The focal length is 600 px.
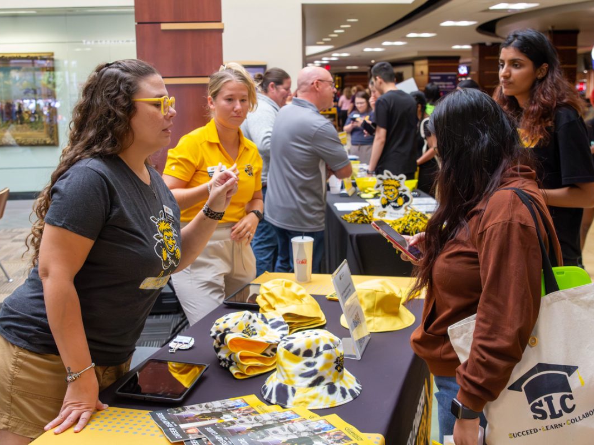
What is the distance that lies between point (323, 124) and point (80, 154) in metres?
2.06

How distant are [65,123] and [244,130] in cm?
393

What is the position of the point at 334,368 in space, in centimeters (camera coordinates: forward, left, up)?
(140, -9, -34)

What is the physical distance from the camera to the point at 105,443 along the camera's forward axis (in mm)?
1244

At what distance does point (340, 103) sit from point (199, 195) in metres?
14.8

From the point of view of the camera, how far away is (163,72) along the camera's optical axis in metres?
3.50

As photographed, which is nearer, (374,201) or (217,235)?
(217,235)

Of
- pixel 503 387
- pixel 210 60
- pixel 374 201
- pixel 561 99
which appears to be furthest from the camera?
pixel 374 201

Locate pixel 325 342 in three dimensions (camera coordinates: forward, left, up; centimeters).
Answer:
(137, -7, -28)

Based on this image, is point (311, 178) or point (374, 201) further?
point (374, 201)

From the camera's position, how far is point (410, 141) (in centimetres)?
521

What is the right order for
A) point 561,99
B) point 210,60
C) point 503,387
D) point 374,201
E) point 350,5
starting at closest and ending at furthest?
point 503,387 → point 561,99 → point 210,60 → point 374,201 → point 350,5

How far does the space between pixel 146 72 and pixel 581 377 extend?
122cm

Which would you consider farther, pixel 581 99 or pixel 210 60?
pixel 210 60

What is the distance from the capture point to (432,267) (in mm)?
1428

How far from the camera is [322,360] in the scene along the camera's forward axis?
1.37 metres

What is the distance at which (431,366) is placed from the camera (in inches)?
59.2

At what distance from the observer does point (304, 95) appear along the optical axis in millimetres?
3575

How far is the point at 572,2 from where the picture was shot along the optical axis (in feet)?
32.6

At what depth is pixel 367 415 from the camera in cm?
137

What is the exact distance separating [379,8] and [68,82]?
4.66m

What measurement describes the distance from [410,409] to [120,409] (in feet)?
2.60

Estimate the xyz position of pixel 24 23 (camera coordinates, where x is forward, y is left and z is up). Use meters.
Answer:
(7.22, 3.31, 2.43)
